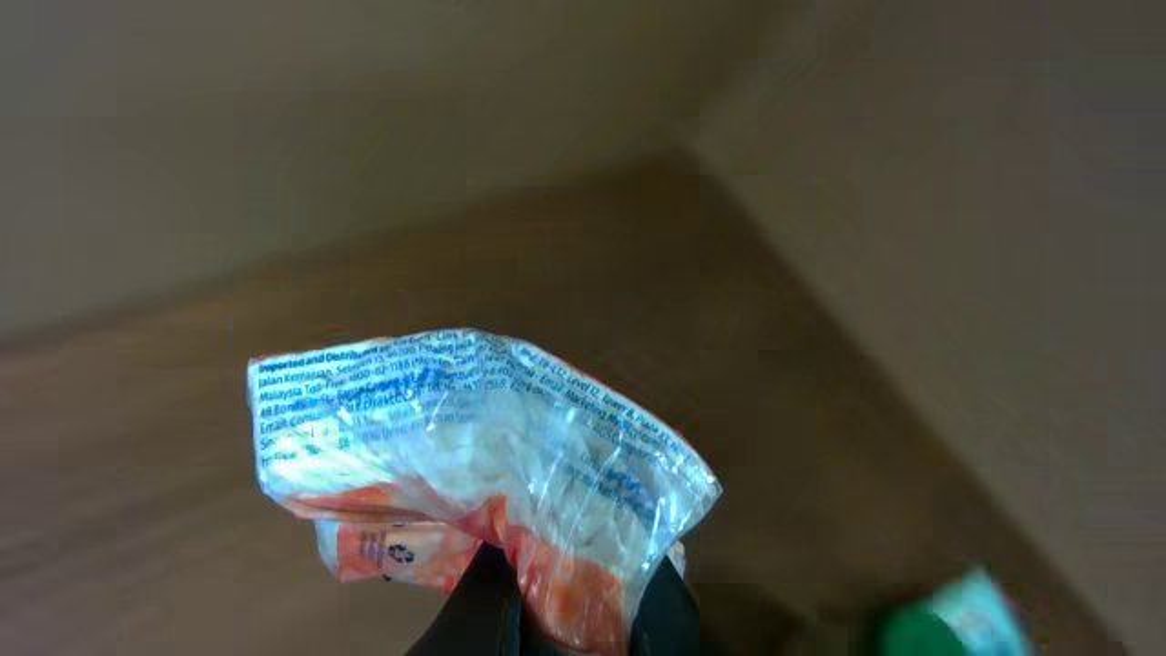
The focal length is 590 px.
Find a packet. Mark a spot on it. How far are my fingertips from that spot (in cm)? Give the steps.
Where the fingertips would meet: at (576, 543), depth ≈ 9.5 cm
Packet: at (443, 443), depth ≈ 8.0 cm
Forward = object depth - fingertip depth = 8.0 - 9.5 = -1.5 cm
Right of the fingertips ≈ -1.8 cm
Down from the fingertips ≈ -1.9 cm
Distance = √(forward² + right² + down²) = √((-1.5)² + (-1.8)² + (-1.9)²) = 3.0 cm
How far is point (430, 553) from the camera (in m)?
0.098
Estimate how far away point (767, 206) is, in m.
0.594
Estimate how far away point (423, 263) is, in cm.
41.3
